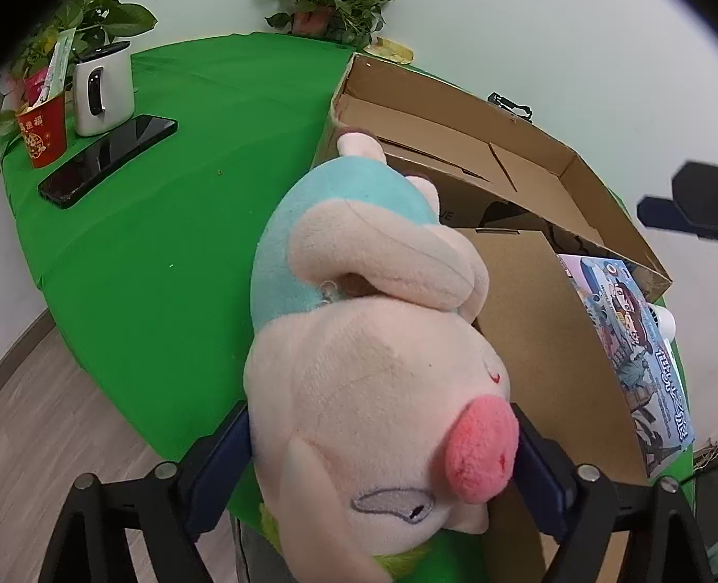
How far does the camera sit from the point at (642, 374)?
Estimated at 6.0 inches.
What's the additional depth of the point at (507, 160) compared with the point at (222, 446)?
14.8 inches more distance.
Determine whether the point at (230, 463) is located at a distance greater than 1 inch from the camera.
yep
